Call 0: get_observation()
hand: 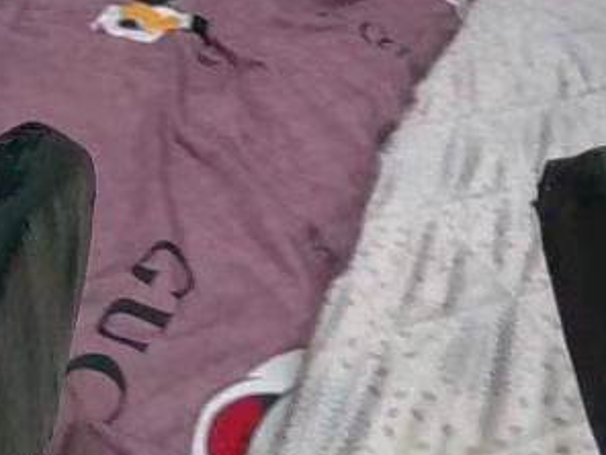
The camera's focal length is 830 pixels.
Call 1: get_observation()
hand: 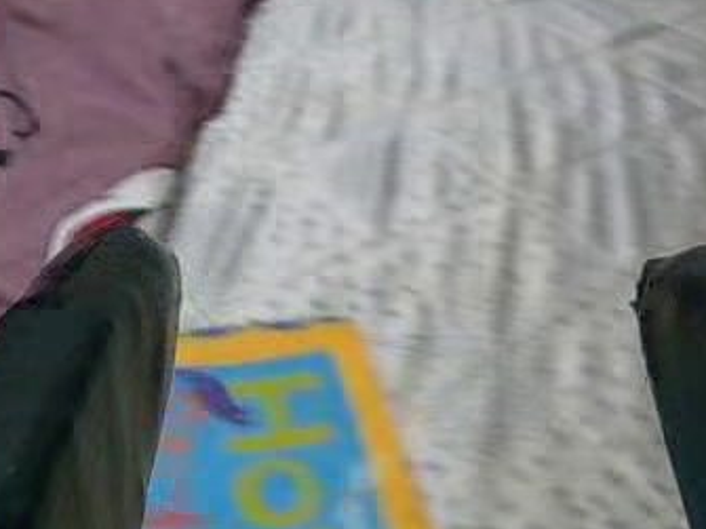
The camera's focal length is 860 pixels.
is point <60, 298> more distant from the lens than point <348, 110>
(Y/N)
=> N
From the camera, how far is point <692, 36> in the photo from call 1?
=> 69.1 cm
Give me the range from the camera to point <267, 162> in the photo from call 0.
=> 62.2 cm
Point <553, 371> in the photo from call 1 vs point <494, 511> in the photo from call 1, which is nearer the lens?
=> point <494, 511> in the photo from call 1
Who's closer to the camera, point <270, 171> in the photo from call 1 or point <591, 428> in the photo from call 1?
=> point <591, 428> in the photo from call 1
